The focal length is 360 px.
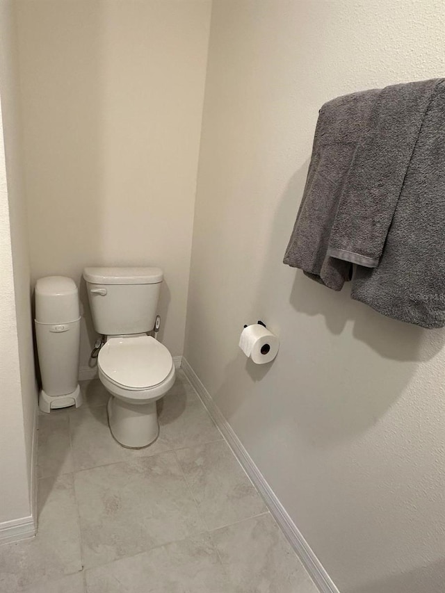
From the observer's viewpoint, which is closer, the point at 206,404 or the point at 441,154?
the point at 441,154

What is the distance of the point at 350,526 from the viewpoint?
1155 millimetres

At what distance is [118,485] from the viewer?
159 cm

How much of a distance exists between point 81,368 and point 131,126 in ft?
4.74

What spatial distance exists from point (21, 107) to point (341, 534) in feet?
7.08

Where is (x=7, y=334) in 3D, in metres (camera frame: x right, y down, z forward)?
(-0.63, 0.11, 1.06)

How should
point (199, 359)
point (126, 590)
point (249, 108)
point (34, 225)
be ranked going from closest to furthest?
point (126, 590) → point (249, 108) → point (34, 225) → point (199, 359)

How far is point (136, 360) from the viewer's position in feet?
5.88

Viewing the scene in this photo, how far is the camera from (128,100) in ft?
6.02

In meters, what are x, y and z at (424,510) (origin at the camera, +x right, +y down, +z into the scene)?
(0.52, 0.55, 0.92)

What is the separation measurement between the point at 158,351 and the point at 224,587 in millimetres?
1027

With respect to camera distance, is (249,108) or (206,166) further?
(206,166)

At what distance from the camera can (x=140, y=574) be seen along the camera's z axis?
1271 millimetres

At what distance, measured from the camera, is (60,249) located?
1.94 m

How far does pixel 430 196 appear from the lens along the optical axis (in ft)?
2.53

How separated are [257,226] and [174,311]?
3.40ft

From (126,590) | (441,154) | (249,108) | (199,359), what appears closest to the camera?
(441,154)

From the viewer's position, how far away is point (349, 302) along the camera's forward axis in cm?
110

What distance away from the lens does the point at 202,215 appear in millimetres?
2070

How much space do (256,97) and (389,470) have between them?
1434mm

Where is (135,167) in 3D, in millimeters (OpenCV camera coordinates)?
(-470, -699, 1956)

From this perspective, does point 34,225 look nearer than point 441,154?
No

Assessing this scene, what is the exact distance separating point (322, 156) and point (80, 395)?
182 cm
